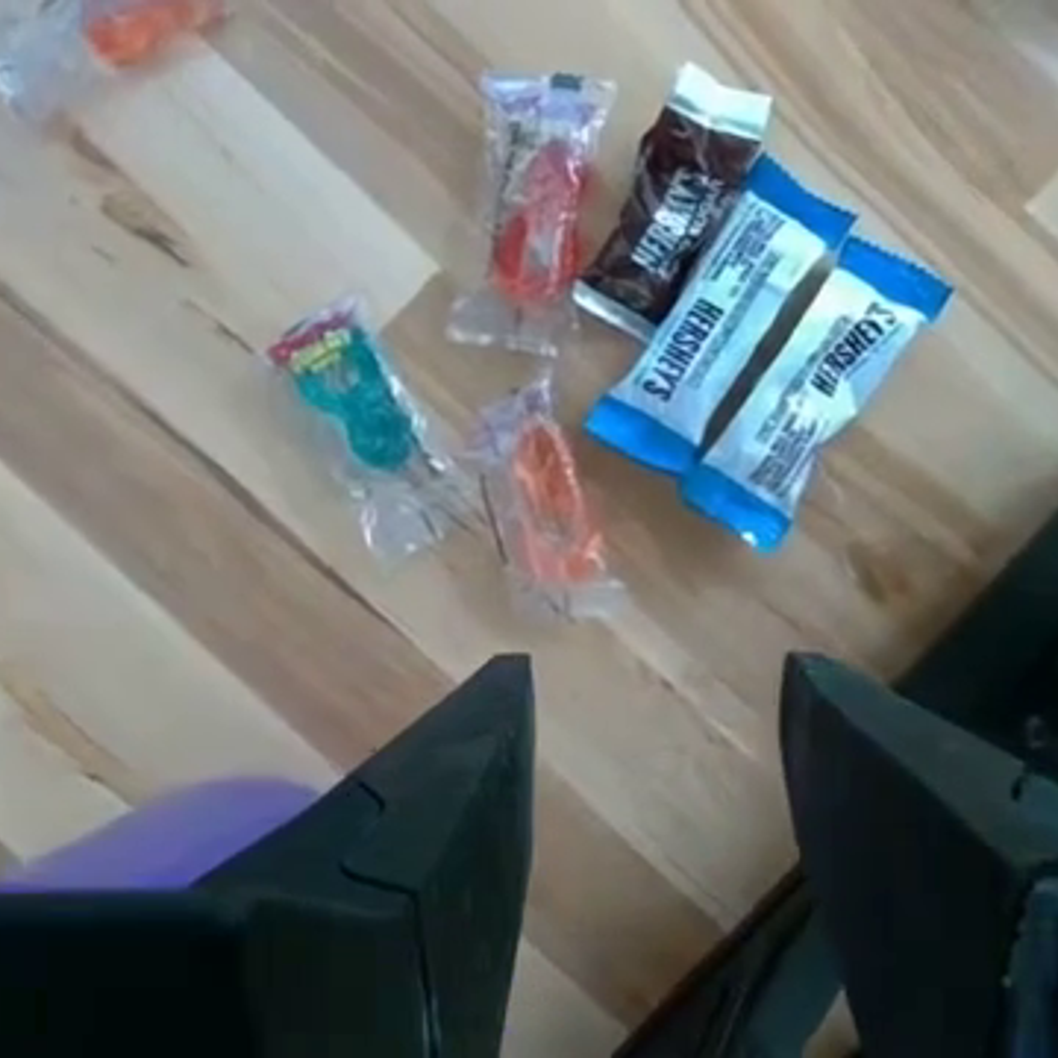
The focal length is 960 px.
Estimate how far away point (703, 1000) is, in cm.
28.2
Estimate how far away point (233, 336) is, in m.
0.282
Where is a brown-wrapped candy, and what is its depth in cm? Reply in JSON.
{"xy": [697, 157], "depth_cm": 26.7}
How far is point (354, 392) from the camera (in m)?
0.275
